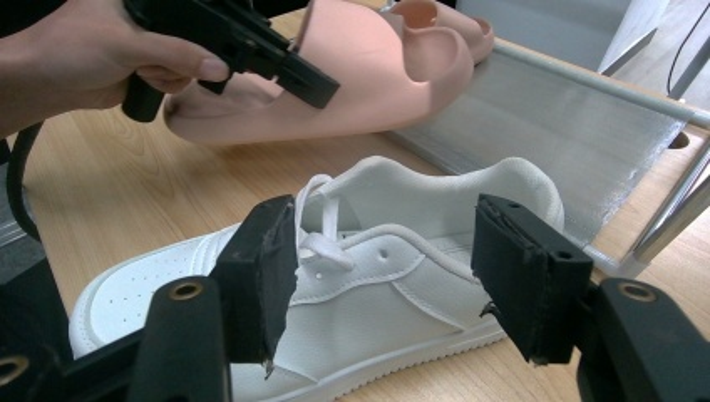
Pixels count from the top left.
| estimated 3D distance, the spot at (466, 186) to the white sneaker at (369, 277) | 9.4 cm |
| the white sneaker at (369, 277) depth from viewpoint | 16.2 cm |
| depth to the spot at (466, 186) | 22.0 cm |
